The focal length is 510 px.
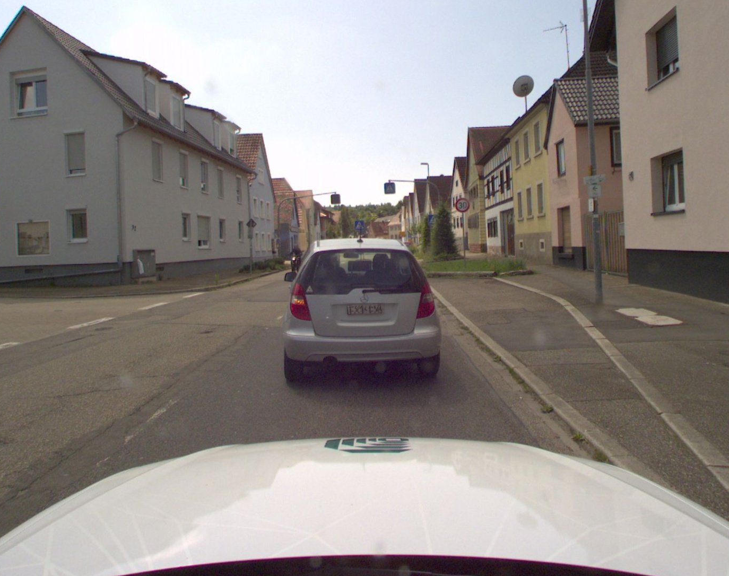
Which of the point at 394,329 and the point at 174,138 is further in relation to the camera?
the point at 174,138

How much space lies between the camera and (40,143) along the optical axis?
66.4 ft

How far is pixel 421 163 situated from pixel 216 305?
35.0 meters

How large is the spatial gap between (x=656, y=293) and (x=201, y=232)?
2224cm

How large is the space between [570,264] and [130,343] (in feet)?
54.4

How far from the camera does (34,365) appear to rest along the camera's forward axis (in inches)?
267

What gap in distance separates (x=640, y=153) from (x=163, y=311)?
12.0 m

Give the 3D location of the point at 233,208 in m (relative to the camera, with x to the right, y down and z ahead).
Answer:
(-8.31, -5.06, 32.17)

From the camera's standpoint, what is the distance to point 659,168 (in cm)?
1144

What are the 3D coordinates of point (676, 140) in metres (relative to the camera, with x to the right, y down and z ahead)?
(6.32, -2.97, 10.30)

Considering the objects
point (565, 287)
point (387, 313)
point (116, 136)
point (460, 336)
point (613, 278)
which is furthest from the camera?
point (116, 136)

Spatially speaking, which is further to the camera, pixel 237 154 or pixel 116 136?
pixel 237 154

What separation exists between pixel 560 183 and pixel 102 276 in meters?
18.5

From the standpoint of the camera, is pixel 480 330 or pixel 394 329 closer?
pixel 394 329

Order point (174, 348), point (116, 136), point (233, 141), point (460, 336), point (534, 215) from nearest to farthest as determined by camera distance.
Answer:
point (174, 348) < point (460, 336) < point (116, 136) < point (534, 215) < point (233, 141)

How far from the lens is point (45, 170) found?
20.3m

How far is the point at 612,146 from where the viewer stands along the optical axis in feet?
58.9

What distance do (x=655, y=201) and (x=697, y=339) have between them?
233 inches

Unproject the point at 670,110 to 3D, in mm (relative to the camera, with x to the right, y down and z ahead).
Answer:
(6309, -3646, 10411)

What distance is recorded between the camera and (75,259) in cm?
2030

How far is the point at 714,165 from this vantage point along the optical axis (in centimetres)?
904

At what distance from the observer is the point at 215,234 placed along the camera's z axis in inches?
1143

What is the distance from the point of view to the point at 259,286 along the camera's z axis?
19.7 meters
